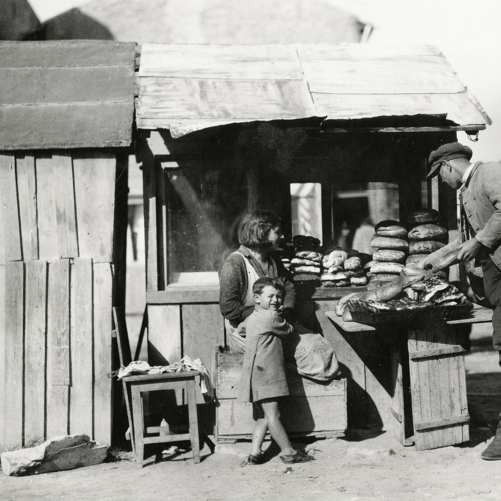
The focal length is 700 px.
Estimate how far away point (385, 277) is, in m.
6.520
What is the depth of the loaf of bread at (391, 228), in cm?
671.5
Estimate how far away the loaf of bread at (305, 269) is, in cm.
658.6
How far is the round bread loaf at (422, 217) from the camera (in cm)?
669.9
